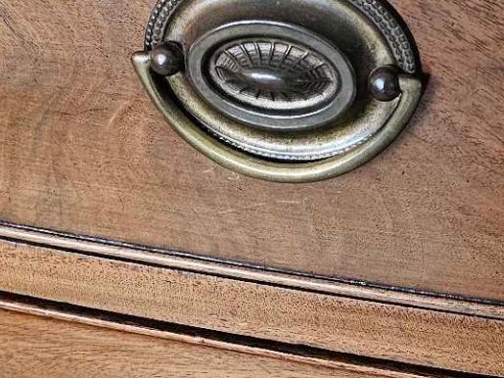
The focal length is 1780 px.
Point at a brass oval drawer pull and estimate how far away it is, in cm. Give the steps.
Pixel: (280, 68)
Endpoints: (145, 37), (419, 97)
Size in pixels = sqrt((419 - 145)**2 + (97 - 37)**2) = 280 px
Actual size ~ 8.4 cm
Depth = focal length * actual size / size in pixels = 1780 * 8.4 / 280 = 53.4 cm
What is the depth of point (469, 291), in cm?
55.9
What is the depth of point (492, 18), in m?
0.515
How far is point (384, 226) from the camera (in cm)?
55.7
